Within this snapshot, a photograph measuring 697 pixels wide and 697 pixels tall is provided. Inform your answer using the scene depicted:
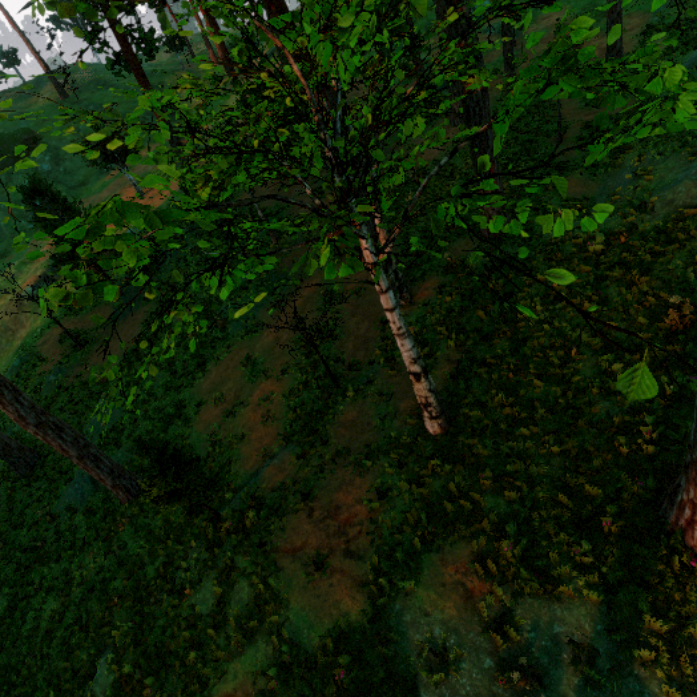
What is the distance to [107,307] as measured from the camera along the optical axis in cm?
3204

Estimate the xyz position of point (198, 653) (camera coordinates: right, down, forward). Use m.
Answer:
(-3.39, 6.93, 10.21)

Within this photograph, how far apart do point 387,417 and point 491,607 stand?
552 centimetres

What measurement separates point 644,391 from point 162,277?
32.6 m

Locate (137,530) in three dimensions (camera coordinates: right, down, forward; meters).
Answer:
(-7.39, 6.34, 15.61)

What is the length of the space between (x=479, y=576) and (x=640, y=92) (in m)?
7.95

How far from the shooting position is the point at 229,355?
19543 millimetres

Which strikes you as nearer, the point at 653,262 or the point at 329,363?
the point at 653,262

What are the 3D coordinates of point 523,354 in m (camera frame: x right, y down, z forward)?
(4.76, 0.14, 11.39)

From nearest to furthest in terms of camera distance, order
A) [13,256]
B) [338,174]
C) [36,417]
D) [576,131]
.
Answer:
[338,174]
[36,417]
[576,131]
[13,256]

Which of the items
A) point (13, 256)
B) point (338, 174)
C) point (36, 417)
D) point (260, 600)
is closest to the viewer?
point (338, 174)

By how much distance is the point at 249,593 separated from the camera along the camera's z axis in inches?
409

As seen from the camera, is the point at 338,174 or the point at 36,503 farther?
the point at 36,503

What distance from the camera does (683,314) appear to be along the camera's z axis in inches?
369

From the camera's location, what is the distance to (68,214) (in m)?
27.3

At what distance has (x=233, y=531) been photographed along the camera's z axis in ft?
39.6

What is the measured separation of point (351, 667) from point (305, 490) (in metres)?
4.18

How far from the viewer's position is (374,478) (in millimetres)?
10982

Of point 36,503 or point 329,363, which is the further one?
point 36,503

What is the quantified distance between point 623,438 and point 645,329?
3210 millimetres

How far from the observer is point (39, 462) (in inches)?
921

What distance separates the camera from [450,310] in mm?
14427

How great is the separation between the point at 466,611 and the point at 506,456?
126 inches
